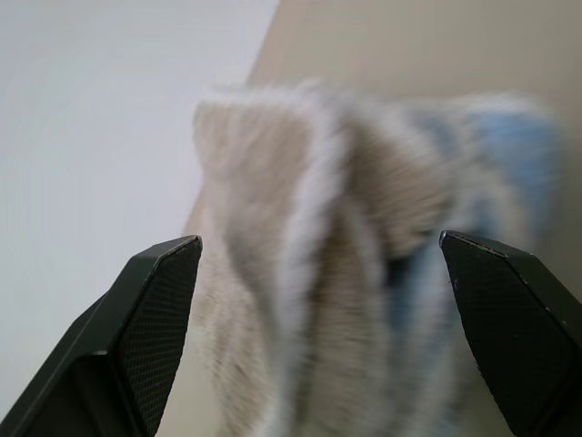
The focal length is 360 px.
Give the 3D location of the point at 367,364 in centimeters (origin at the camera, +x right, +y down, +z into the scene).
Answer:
(1.9, 3.4, 8.2)

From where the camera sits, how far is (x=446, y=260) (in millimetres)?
88

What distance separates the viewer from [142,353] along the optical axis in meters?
0.064

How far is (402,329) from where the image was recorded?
0.085 m

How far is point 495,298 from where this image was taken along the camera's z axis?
0.075 meters

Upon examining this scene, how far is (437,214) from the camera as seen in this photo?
9.1 cm

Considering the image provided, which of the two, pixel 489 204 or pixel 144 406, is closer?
pixel 144 406

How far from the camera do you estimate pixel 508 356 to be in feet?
0.230

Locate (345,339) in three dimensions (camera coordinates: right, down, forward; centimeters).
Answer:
(1.4, 2.8, 8.4)

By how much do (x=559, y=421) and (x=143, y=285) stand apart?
75mm

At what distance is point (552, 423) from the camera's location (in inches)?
2.37

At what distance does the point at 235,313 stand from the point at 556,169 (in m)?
0.098

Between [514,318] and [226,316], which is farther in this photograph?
[226,316]

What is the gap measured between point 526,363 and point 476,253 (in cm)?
2.4

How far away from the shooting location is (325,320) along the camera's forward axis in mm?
86

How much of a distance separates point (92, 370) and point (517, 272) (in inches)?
3.06

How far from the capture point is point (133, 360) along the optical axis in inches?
2.40

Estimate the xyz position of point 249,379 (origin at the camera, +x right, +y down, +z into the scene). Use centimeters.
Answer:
(-1.0, 4.5, 10.0)
